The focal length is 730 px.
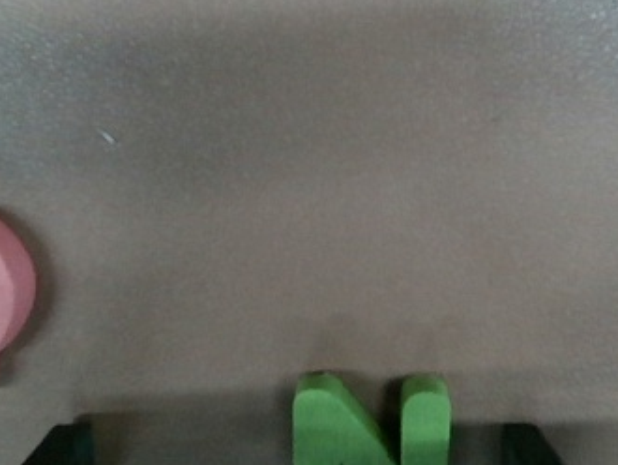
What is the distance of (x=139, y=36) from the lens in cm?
12.9

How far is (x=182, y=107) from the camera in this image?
0.432 feet

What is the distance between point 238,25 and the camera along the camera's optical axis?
0.126 m

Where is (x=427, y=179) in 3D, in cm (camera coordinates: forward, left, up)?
(13.0, -2.2, 1.0)

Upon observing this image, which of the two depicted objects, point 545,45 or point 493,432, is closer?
point 545,45

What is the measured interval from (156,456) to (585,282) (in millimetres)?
91

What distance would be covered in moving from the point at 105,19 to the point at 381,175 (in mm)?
57

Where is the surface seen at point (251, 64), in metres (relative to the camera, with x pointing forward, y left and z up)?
(0.128, 0.010, 0.030)

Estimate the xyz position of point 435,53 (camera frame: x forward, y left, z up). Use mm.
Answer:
(124, -22, 31)

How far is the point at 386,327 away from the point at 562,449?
0.138 ft

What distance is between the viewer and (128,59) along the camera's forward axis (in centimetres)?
13.0

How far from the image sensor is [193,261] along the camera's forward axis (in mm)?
139

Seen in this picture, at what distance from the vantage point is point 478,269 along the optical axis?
133mm

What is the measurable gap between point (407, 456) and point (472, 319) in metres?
0.028

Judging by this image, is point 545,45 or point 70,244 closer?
point 545,45

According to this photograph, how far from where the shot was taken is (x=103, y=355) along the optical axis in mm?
147

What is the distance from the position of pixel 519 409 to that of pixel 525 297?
2.3 cm

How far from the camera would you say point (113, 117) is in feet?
0.438

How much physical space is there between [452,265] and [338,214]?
2.3cm

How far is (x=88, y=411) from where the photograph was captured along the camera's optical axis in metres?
0.151
